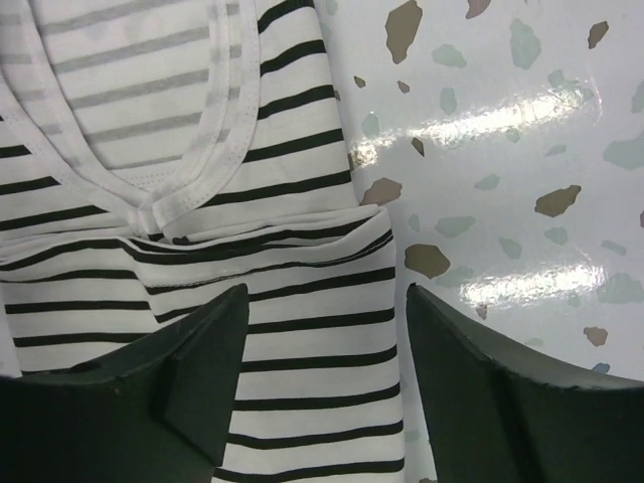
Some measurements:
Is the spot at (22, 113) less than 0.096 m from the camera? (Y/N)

N.

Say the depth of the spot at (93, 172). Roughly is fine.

0.21 m.

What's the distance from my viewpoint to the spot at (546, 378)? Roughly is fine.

0.07 m.

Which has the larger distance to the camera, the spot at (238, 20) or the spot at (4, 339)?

The spot at (4, 339).

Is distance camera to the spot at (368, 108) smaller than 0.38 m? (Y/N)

Y.

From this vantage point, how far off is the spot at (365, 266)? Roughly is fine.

0.18 m.

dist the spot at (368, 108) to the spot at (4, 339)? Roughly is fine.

0.26 m.

